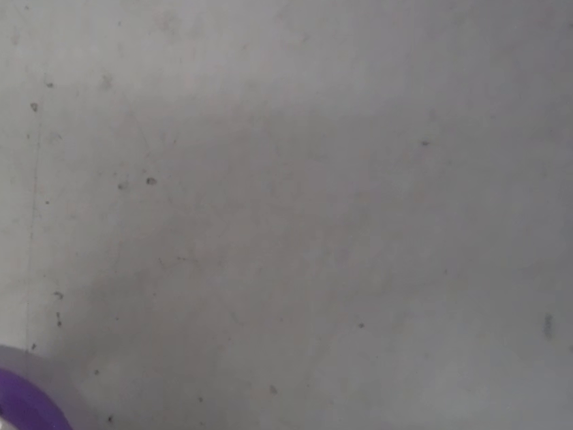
How far is the spot at [227, 280] from where the picture was taken?
Answer:
Maybe 10.8 centimetres.
How far is the spot at [438, 238] from where the picture was taken?
Answer:
Maybe 11.9 centimetres.
How far is the spot at [471, 415] from where the picture was taken?
Answer:
Maybe 12.3 centimetres.
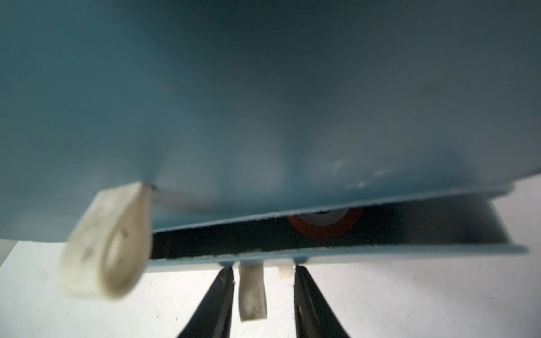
How far is the spot at [455, 277] from where the picture was taken?
Answer:
Maybe 15.6 centimetres.
How far is the spot at [201, 283] from where the picture was taken?
Answer:
Maybe 22.0 centimetres.
How far is the spot at [46, 276] from where the picture was taken?
Answer:
Maybe 30.5 centimetres.
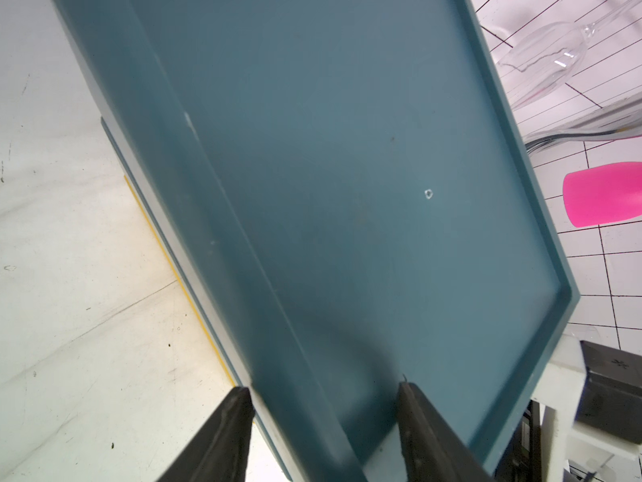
How far is the spot at [383, 424] from where the picture was taken?
Answer:
Maybe 9.3 centimetres.
How far is the spot at [365, 203] from where the picture was taken?
Answer:
Maybe 9.8 centimetres.
How far is the spot at [519, 238] from where the picture was taken?
Answer:
Maybe 14.7 centimetres.
